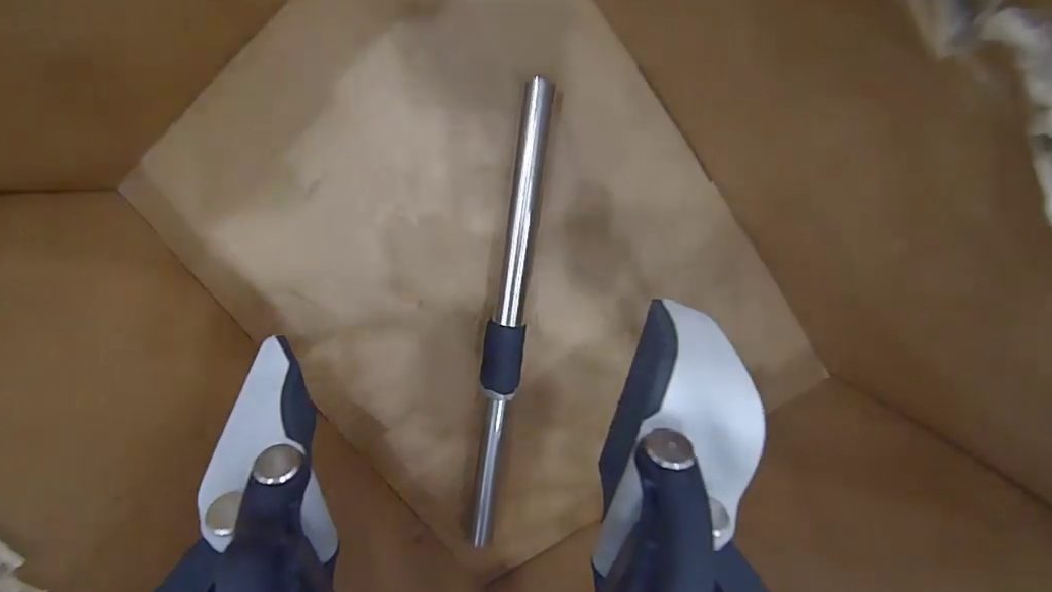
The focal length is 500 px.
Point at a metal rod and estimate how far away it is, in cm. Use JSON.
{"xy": [524, 199], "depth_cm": 21.4}
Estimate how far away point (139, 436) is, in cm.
17.5
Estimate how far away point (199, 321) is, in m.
0.232
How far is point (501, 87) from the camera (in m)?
0.213
